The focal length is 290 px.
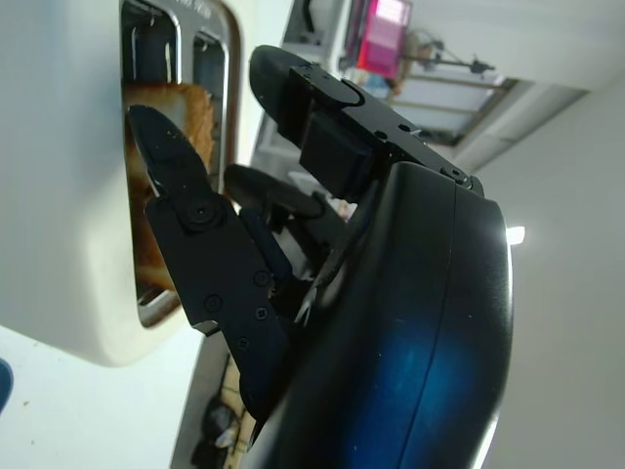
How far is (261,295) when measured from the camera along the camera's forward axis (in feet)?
0.238

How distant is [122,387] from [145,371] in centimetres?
3.9

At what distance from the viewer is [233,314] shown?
71mm

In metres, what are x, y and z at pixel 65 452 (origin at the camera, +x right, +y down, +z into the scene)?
(-0.260, 0.242, 0.310)

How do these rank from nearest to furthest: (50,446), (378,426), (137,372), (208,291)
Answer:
(378,426) < (208,291) < (50,446) < (137,372)

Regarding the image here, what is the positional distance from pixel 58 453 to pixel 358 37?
1.613 m

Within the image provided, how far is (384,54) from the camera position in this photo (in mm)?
1437

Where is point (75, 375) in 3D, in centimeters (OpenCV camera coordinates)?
(-24.0, 15.2, 30.4)

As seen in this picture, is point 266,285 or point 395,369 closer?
point 395,369

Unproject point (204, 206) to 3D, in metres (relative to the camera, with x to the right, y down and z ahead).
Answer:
(-0.027, -0.007, 0.080)

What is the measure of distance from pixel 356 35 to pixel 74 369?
154.1 cm

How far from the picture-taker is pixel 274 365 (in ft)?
0.218

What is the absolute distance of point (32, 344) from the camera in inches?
9.95

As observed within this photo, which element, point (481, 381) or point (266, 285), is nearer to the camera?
point (481, 381)

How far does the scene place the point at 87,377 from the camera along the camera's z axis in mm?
321

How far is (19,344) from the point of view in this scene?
24.1 centimetres

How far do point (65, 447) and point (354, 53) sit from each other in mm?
1567

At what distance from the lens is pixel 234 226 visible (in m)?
0.079

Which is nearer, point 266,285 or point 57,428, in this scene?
point 266,285

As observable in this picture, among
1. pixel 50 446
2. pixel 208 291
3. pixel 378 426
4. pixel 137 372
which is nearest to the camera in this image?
pixel 378 426

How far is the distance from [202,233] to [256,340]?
1.21 inches

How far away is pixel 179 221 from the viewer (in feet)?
0.257
